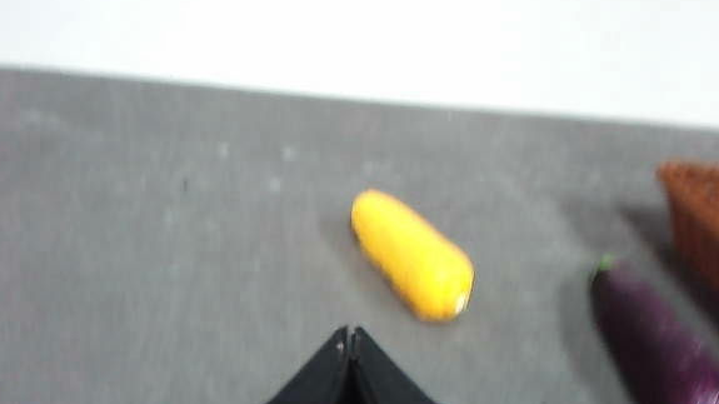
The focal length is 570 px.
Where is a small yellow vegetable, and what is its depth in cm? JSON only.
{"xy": [414, 254], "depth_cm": 37.5}
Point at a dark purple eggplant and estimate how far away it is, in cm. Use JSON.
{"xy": [662, 350], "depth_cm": 32.7}
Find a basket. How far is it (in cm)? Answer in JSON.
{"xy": [705, 219], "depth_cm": 44.0}
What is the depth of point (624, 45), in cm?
76.1
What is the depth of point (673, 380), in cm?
31.2
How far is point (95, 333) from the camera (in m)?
0.32
